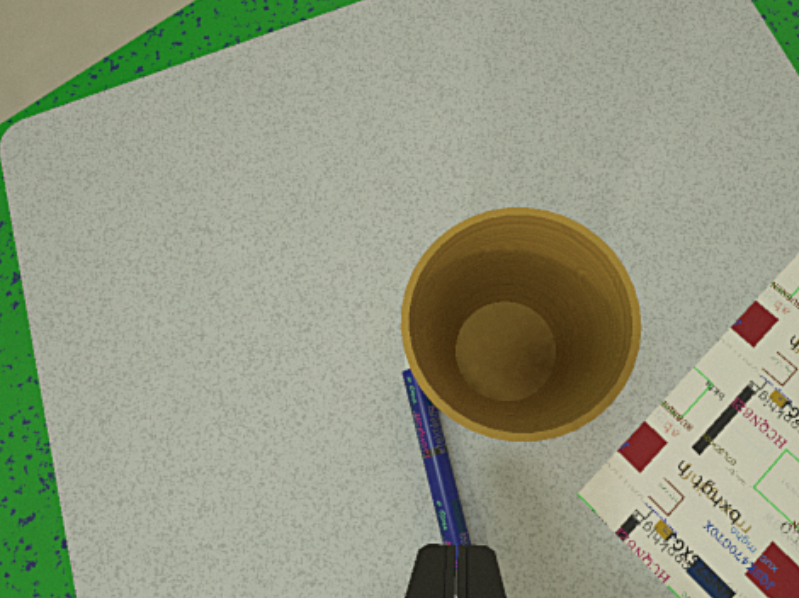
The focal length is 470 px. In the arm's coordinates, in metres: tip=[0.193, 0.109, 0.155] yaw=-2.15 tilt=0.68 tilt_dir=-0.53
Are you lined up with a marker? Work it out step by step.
Marker: pixel (437, 464)
Going straight down, the gripper lands at: (468, 476)
Error right in the picture ≈ -0.015 m
Error up in the picture ≈ 0.007 m
Picture right, in the arm's axes = (cos(yaw), sin(yaw)) = (cos(-2.15), sin(-2.15)) = (-0.547, -0.837)
Picture up, in the arm's axes = (-sin(yaw), cos(yaw)) = (0.837, -0.547)
Move = error right × picture right + error up × picture up = -0.015 × (-0.547, -0.837) + 0.007 × (0.837, -0.547) = (0.014, 0.009) m
Goal = tip + move = (0.193, 0.109) + (0.014, 0.009) = (0.207, 0.118) m
Length of the move = √(0.014² + 0.009²) = 0.017 m
Lined up (within 0.02 m)? 0.017 < 0.02, so yes
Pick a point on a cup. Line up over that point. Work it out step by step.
Cup: pixel (521, 325)
Going straight down, the gripper lands at: (468, 476)
Error right in the picture ≈ 0.028 m
Error up in the picture ≈ 0.079 m
Picture right, in the arm's axes = (cos(yaw), sin(yaw)) = (cos(-2.15), sin(-2.15)) = (-0.547, -0.837)
Picture up, in the arm's axes = (-sin(yaw), cos(yaw)) = (0.837, -0.547)
Move = error right × picture right + error up × picture up = 0.028 × (-0.547, -0.837) + 0.079 × (0.837, -0.547) = (0.051, -0.067) m
Goal = tip + move = (0.193, 0.109) + (0.051, -0.067) = (0.244, 0.042) m
Length of the move = √(0.051² + (-0.067)²) = 0.084 m
Lined up already (within 0.02 m)? 0.084 ≥ 0.02, so no
